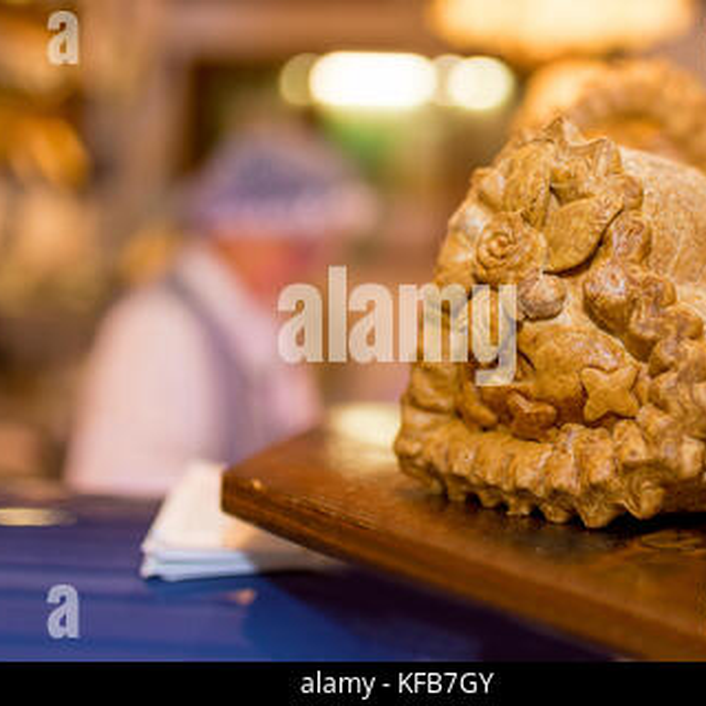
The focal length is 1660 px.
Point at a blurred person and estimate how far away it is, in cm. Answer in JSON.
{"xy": [212, 323], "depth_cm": 285.8}
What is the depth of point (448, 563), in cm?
132.4
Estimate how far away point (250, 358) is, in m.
2.93
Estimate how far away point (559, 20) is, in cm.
422.3
